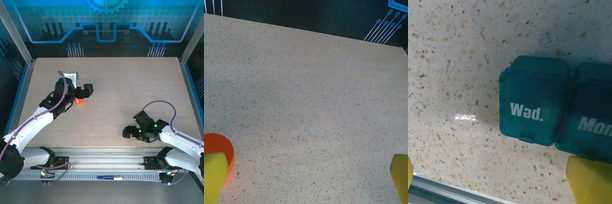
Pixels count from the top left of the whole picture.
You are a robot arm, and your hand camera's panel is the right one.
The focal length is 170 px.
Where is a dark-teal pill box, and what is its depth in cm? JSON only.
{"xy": [554, 107], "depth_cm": 7.3}
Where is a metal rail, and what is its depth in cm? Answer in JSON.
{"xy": [446, 188], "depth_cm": 15.3}
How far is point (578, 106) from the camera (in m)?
0.070
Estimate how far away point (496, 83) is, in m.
0.105
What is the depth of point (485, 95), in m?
0.110
